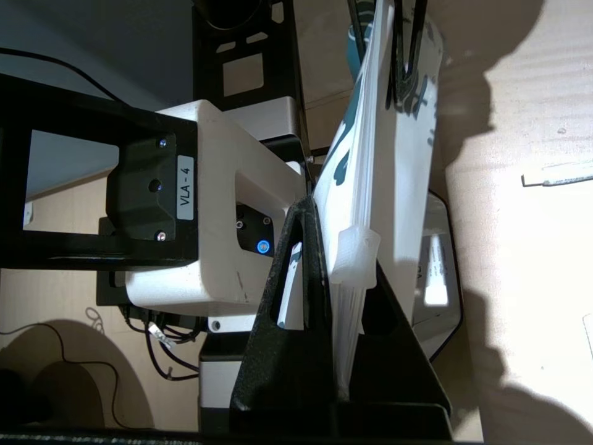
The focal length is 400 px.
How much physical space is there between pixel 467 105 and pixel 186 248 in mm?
248

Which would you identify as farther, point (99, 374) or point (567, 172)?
point (99, 374)

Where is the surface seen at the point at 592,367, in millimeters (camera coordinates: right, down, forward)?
(193, 95, 263)

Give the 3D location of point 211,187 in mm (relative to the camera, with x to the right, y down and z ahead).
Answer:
(-56, -23, 261)

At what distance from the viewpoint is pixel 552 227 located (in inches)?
11.28

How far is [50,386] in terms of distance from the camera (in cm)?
140.7

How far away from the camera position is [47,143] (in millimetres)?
1239

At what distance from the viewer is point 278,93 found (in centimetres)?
49.8

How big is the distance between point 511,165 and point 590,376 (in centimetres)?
15.1

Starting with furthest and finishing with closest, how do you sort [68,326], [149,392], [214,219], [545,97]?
[68,326], [149,392], [545,97], [214,219]

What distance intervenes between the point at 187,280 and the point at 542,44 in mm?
315

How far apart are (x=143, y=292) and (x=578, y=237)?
295mm

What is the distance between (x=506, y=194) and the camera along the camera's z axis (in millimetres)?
302

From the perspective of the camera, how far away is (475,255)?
1.008 feet

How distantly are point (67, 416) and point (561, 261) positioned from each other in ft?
5.221

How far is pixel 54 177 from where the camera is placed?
1.477 metres

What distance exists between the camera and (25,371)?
1.482 m

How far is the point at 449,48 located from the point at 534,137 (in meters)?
0.104

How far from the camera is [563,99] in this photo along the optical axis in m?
0.298

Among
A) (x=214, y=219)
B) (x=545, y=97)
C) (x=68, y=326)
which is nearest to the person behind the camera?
(x=214, y=219)

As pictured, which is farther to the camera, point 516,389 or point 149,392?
point 149,392

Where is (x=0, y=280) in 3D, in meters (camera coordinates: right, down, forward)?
(-1.280, 0.249, 1.673)

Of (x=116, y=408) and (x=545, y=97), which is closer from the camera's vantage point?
(x=545, y=97)
